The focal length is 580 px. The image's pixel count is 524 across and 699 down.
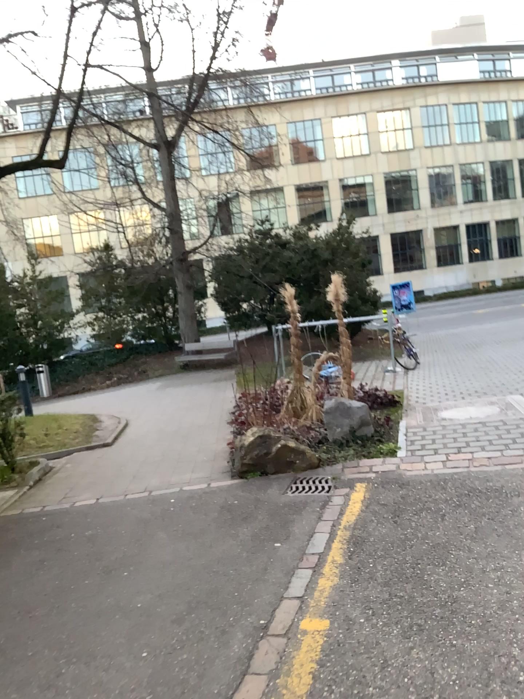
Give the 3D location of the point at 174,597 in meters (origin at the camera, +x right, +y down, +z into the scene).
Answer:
(-0.47, 1.39, 3.16)

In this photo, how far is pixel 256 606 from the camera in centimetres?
298

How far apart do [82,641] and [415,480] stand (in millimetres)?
2743

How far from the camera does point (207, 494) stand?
4945 millimetres

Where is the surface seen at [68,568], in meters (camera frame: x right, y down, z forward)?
(-1.23, 1.44, 3.72)

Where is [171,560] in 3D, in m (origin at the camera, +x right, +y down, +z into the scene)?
(-0.56, 1.37, 3.66)

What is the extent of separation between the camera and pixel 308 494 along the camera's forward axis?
4.65 metres

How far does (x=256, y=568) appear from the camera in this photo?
3.42 metres

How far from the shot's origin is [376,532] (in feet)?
12.1

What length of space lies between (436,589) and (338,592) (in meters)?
0.49

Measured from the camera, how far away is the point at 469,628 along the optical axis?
2525 mm

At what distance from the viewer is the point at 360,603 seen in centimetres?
286

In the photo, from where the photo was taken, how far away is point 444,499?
4070 mm

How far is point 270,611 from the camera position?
9.57ft
